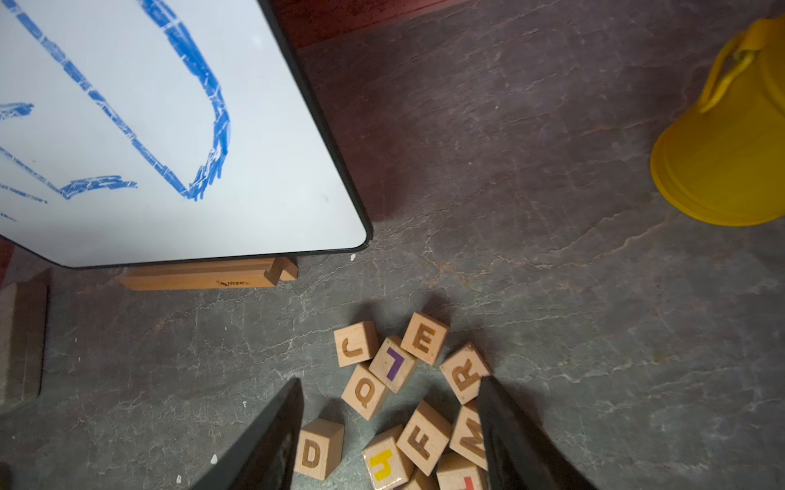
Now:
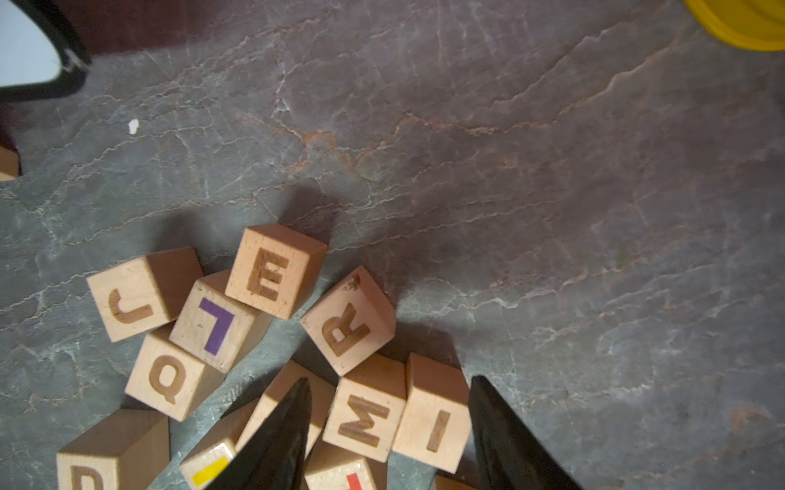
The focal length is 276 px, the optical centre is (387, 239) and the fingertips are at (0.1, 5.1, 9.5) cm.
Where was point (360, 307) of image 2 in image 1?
[474, 362]
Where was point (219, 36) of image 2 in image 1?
[399, 217]
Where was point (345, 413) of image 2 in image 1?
[464, 430]
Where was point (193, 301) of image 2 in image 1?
[384, 348]
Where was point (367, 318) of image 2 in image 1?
[478, 369]
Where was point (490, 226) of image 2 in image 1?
[554, 324]
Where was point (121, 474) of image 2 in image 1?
[329, 450]
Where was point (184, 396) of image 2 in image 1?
[372, 404]
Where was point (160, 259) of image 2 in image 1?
[367, 325]
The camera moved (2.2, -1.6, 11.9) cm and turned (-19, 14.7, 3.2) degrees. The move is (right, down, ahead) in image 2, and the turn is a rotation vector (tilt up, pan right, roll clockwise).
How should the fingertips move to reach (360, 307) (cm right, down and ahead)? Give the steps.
In image 1: (474, 362)
Lens distortion: small, but non-square pixels can throw off triangulation
Estimated depth: about 11.7 cm
Right of the camera: about -1.1 cm
Down from the camera: about 2.7 cm
From the fingertips = (right, down, depth) - fingertips = (-1.1, 2.7, 11.7) - (0.1, 5.1, 9.5) = (-1.2, -2.4, 2.2) cm
Would the fingertips close on that exact spot? no
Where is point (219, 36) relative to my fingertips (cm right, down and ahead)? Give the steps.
In image 1: (399, 217)
Lens distortion: small
Corrected for the turn = (399, 217) rotated by (19, -14.7, -3.2) degrees = (320, 118)
Shift in x = 320 - 219 = 101 px
Pixels from centre = 320 - 387 = -67 px
Depth = (focal length * move right - pixels from centre * move ahead) / shift = (276 * 2.2 - (-67) * 11.9) / 101 = (607.2 - (-797.3)) / 101 = 1404.5 / 101 = 13.9 cm
Right of the camera: about -8.5 cm
Down from the camera: about -9.6 cm
From the fingertips = (right, down, depth) - fingertips = (-8.5, -9.6, 13.9) - (0.1, 5.1, 9.5) = (-8.6, -14.7, 4.4) cm
Would the fingertips close on that exact spot? no
